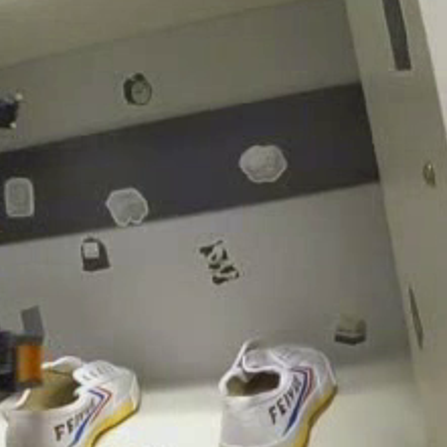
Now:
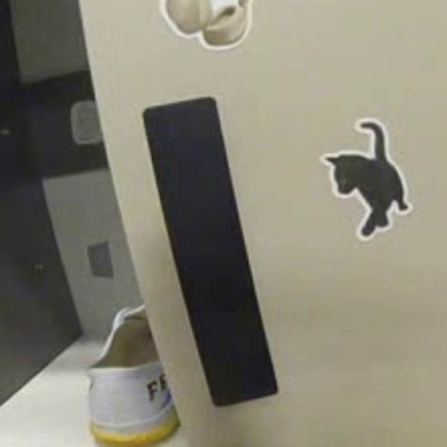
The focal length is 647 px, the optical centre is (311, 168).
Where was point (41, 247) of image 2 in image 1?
out of view
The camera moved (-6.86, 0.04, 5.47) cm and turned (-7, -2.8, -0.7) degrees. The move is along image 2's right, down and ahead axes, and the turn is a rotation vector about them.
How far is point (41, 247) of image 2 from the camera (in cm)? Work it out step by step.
In image 1: out of view, so can't triangulate
Depth ≈ 66.2 cm
